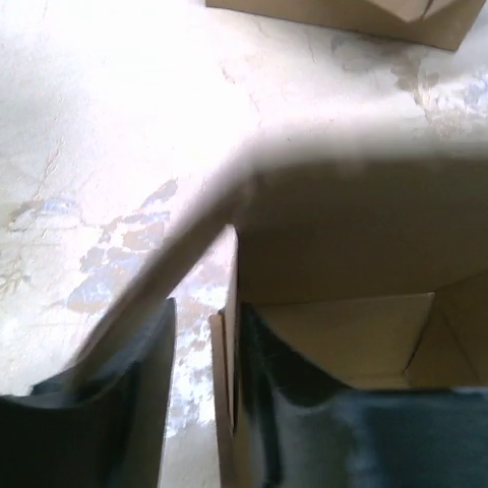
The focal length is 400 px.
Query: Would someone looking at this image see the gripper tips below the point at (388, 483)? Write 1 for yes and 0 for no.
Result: 0.
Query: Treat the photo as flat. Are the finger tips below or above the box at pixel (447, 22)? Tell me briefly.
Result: The finger tips appear below the box at pixel (447, 22) in the photo.
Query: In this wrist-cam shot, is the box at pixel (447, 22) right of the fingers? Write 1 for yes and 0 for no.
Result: 1
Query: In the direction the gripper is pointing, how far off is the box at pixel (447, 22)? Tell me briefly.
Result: The axial distance from the jaws to the box at pixel (447, 22) is 31.3 centimetres.
